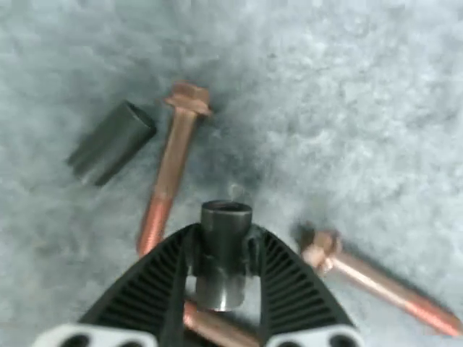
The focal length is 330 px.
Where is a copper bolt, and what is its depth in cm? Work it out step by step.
Location: (323, 253)
Edge pixels: (311, 242), (445, 334)
Size in pixels = sqrt((445 - 311)^2 + (334 - 242)^2) = 163 px
Actual size ≈ 7.0 cm
Depth = focal length * actual size / size in pixels = 330 * 7.0 / 163 = 14.2 cm
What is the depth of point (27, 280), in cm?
15.2
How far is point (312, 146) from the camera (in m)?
0.14
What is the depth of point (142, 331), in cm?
7.7
